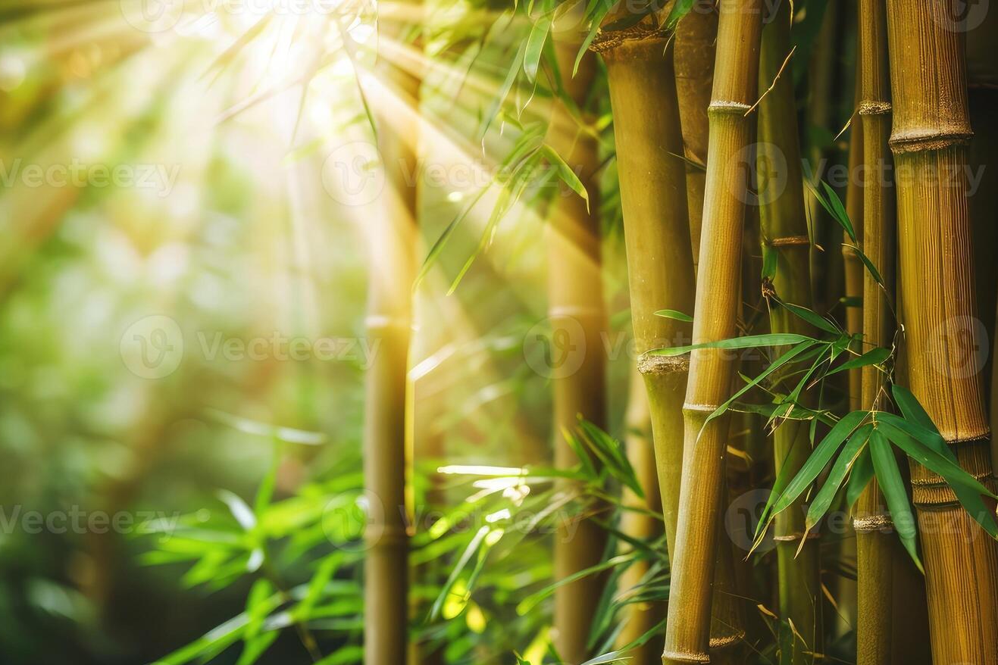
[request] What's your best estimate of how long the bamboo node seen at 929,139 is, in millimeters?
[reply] Around 75 millimeters
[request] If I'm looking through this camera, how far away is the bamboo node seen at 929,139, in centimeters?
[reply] Around 116.7 centimeters
